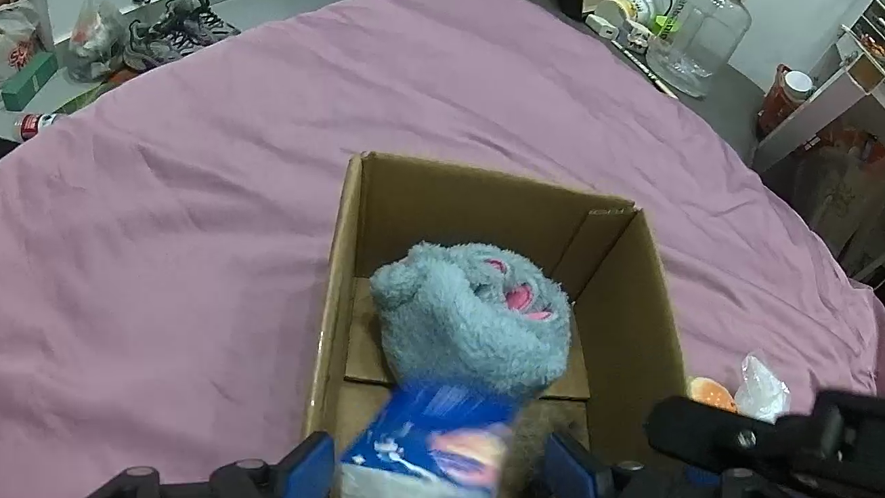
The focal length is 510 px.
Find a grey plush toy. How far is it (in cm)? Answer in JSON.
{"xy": [471, 314], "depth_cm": 22.3}
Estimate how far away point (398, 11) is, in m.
0.477
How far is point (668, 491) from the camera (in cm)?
8.8
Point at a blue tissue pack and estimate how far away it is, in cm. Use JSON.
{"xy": [426, 463], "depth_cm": 19.1}
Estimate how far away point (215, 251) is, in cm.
29.0
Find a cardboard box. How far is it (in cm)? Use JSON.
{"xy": [591, 240], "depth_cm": 27.3}
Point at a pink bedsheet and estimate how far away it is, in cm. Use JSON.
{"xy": [114, 305], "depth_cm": 25.5}
